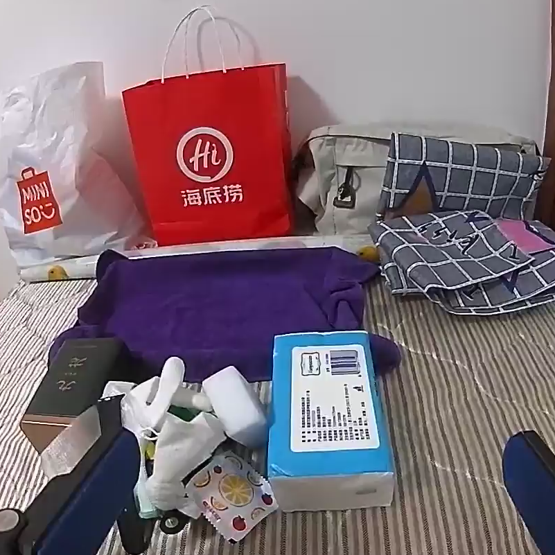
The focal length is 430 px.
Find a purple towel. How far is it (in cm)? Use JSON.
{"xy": [215, 311], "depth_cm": 52.2}
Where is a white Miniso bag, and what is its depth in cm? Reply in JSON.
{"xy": [64, 205], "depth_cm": 54.3}
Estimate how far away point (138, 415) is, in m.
0.32
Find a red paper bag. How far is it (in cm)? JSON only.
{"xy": [210, 136], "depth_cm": 55.7}
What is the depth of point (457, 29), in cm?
57.1
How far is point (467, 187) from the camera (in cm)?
57.4
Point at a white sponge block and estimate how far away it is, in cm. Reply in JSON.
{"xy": [234, 399], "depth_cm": 30.7}
